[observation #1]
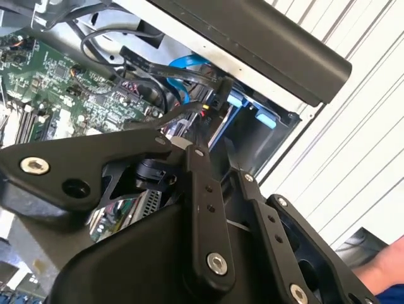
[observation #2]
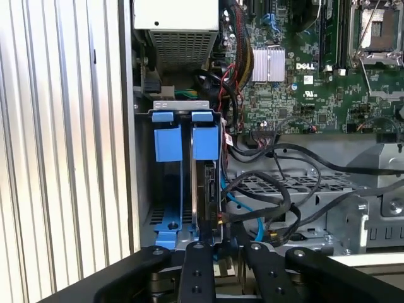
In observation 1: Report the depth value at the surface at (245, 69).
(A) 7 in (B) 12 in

A

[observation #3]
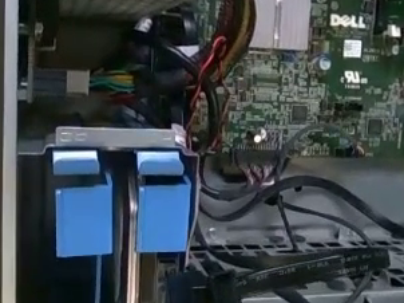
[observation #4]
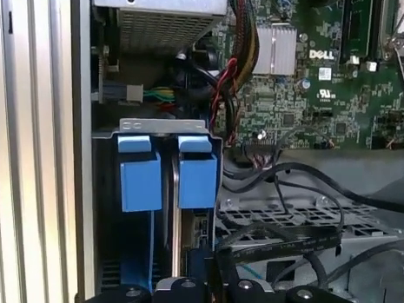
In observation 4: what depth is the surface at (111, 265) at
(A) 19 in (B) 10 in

B

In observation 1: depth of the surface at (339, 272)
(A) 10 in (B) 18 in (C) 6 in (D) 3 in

D

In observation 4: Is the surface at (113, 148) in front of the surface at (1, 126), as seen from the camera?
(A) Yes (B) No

A

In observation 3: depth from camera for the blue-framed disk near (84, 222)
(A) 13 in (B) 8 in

B

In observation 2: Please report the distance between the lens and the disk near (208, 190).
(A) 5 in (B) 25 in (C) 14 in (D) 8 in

D

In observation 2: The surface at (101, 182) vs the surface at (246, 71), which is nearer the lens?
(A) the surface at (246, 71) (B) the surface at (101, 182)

A

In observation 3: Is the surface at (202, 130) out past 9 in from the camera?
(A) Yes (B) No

A

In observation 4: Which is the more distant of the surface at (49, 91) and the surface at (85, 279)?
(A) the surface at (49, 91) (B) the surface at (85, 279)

A

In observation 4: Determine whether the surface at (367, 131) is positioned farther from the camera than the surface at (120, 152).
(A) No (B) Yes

B

